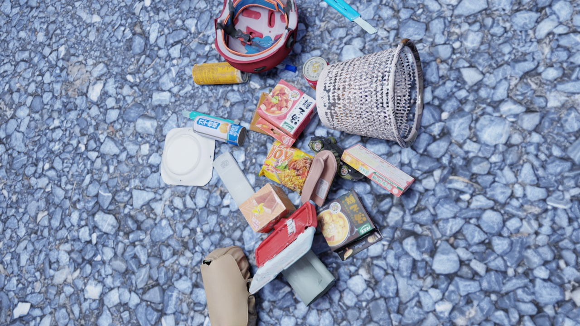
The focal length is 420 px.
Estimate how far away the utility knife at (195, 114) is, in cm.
113.5
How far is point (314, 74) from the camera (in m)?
0.98
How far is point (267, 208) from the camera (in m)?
0.96
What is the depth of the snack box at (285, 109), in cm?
101.7
